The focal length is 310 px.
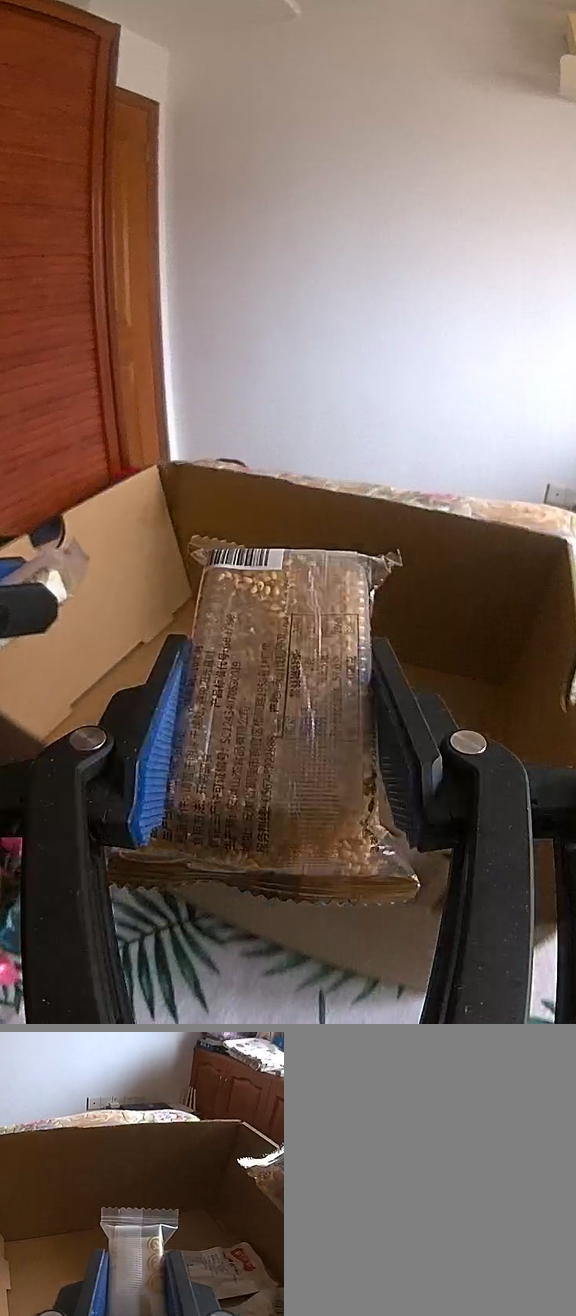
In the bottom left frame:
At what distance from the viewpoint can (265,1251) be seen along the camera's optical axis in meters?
0.323

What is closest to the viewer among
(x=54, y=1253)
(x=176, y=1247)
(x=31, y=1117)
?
(x=54, y=1253)

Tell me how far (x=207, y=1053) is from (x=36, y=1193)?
194.0 cm

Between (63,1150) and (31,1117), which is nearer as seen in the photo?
(63,1150)

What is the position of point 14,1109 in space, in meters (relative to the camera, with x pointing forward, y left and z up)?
(1.811, 0.792, 0.405)

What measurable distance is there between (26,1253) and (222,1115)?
6.004 feet

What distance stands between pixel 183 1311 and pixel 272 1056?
71.05 inches

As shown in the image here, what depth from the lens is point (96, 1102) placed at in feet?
6.649

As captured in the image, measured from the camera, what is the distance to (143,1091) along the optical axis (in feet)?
6.967

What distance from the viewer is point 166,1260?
111 millimetres

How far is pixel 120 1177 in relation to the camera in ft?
1.073

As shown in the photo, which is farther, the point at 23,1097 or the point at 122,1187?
the point at 23,1097

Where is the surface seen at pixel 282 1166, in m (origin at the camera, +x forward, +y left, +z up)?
(0.141, -0.068, 0.004)

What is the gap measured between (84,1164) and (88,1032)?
171.0 centimetres

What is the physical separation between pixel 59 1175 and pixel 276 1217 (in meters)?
0.226

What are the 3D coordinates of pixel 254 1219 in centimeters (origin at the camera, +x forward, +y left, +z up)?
(33.8, -12.7, -5.2)

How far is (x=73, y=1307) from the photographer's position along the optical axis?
0.277ft

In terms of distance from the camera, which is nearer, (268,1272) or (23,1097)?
(268,1272)

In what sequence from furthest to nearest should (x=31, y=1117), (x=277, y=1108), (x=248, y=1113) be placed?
(x=31, y=1117), (x=248, y=1113), (x=277, y=1108)

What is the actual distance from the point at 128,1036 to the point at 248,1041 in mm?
753

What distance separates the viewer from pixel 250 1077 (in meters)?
1.653

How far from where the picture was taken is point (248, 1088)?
1692 mm

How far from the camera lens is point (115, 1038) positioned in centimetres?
184.6
